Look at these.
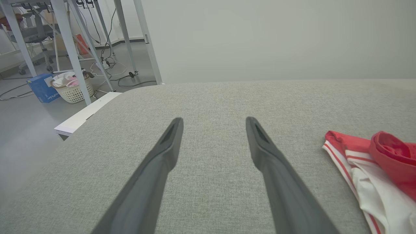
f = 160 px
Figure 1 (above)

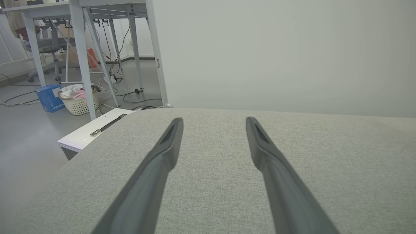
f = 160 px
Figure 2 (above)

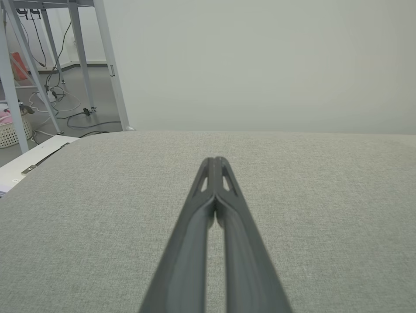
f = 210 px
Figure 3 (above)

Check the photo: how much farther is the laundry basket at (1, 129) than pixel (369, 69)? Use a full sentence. The front-to-back separation from pixel (369, 69) back to the laundry basket at (1, 129) is 51.8 centimetres.
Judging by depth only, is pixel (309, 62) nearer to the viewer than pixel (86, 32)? yes
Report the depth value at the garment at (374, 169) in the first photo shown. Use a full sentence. Relative to the camera, the garment at (374, 169) in the first photo shown sits at a depth of 17.3 centimetres.
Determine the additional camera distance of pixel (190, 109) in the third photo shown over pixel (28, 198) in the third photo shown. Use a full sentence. Compared with pixel (28, 198) in the third photo shown, pixel (190, 109) in the third photo shown is farther from the lens by 38.4 centimetres.
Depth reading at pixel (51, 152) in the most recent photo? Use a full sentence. From the lens, pixel (51, 152) in the most recent photo is about 77.7 centimetres away.
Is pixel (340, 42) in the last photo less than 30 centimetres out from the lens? no
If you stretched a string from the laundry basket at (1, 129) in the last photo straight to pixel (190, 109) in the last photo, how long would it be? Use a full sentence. From the laundry basket at (1, 129) in the last photo to pixel (190, 109) in the last photo it is 112.0 centimetres.
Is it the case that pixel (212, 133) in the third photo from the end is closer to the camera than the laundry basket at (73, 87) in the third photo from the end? yes
